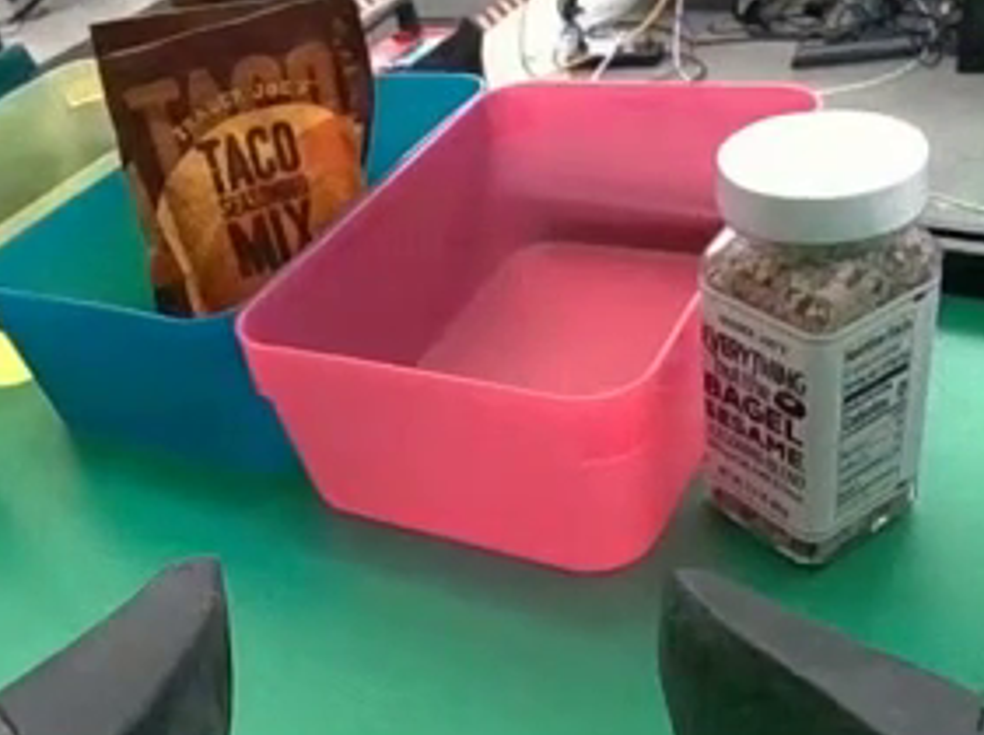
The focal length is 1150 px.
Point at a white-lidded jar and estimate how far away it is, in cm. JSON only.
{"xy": [817, 274], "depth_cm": 25.7}
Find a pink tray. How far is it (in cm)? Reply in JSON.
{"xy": [467, 341], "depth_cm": 42.0}
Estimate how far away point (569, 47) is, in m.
3.07
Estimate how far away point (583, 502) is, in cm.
29.7
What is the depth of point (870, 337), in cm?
26.3
